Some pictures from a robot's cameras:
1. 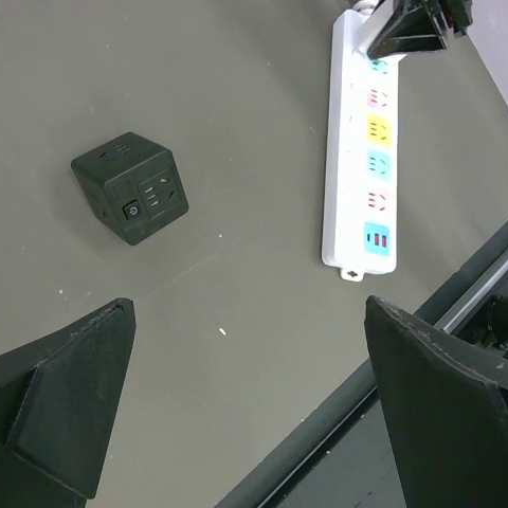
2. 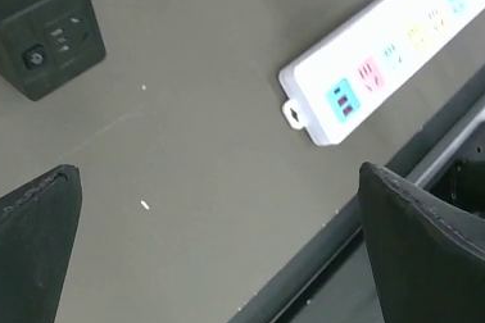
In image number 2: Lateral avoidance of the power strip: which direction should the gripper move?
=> left
